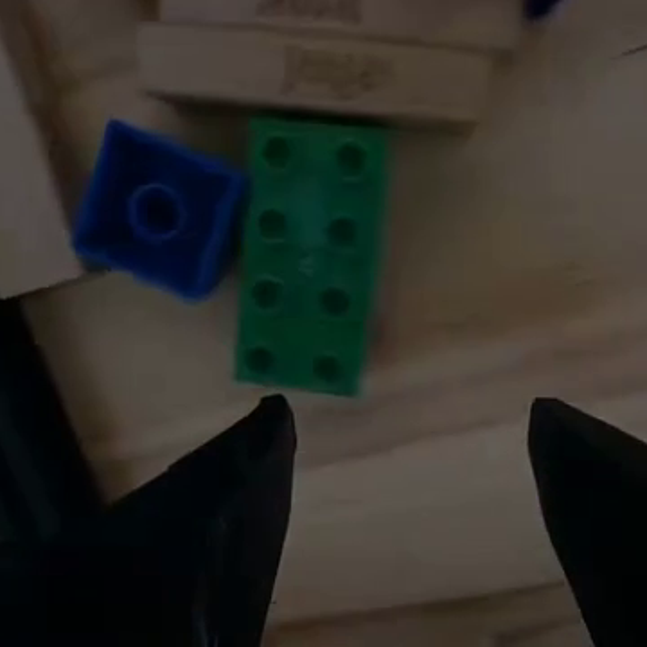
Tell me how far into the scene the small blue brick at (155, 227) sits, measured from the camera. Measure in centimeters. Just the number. 13.7
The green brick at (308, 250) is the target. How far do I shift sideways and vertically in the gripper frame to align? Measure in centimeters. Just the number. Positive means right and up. (-2.4, 2.6)
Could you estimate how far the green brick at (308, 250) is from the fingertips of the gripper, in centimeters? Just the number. 5.1
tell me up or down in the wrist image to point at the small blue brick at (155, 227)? up
